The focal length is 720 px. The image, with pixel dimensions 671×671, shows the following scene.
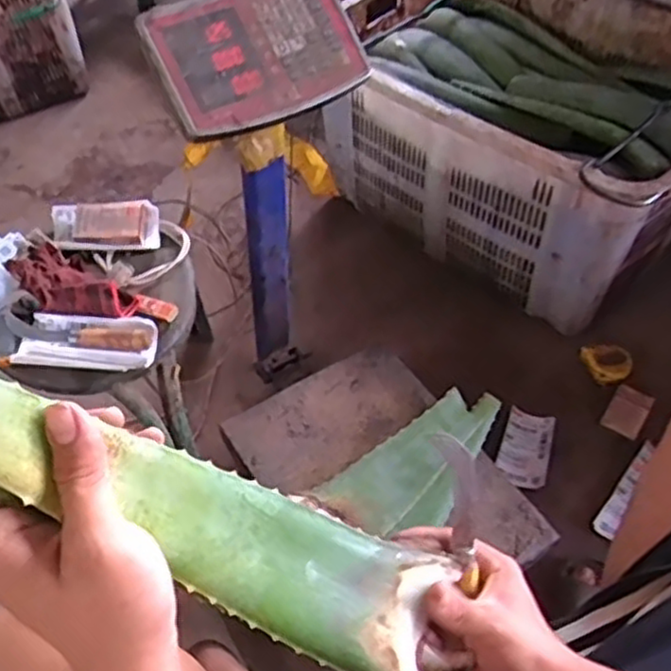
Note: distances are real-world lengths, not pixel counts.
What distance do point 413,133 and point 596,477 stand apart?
0.63 meters

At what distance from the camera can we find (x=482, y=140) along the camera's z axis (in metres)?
1.14

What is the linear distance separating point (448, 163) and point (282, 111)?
496mm

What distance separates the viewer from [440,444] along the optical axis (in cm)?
48.9

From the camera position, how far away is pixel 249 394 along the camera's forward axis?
1.23m

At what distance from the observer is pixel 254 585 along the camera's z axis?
14.94 inches

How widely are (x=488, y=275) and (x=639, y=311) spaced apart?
263 mm

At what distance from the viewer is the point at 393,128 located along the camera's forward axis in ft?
4.16

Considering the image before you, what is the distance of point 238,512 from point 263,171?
63.1 cm

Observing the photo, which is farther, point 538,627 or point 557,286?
point 557,286

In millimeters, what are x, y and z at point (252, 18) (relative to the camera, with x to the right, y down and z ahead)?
(-93, -351, 807)

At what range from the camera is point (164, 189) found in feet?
5.19

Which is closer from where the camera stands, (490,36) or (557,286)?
(557,286)

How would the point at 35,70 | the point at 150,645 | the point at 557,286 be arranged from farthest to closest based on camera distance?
the point at 35,70 > the point at 557,286 > the point at 150,645

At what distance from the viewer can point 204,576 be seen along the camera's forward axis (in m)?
0.36

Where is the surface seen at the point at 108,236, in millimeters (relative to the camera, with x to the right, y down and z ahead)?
(-293, -127, 914)

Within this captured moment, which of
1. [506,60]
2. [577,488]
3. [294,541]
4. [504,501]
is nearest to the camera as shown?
[294,541]

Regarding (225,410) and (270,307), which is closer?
(270,307)

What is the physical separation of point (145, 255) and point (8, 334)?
20.6 centimetres

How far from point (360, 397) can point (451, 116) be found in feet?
1.49

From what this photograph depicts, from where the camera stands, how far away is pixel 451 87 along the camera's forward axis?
1.30m

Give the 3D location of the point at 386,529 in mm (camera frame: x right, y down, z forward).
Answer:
(64, 250, 926)

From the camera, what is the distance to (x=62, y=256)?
0.92 metres
